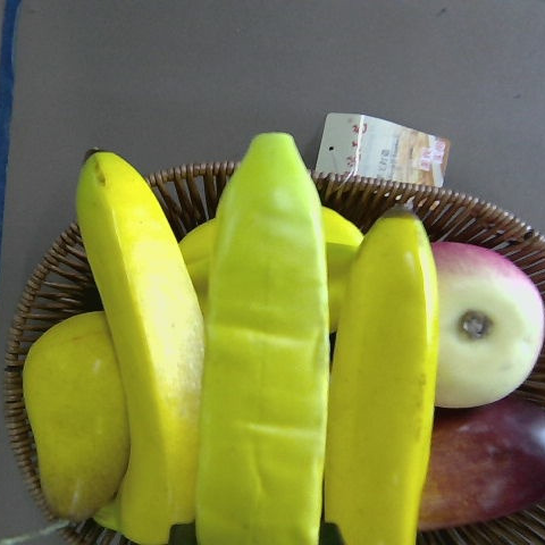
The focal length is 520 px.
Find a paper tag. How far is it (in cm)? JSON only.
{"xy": [361, 144], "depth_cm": 29.2}
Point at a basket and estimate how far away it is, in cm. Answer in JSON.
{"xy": [59, 292], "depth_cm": 27.7}
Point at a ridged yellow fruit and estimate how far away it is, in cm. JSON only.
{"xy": [387, 343], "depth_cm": 20.2}
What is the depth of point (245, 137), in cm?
30.2
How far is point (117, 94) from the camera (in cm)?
30.1
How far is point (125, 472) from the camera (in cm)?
24.1
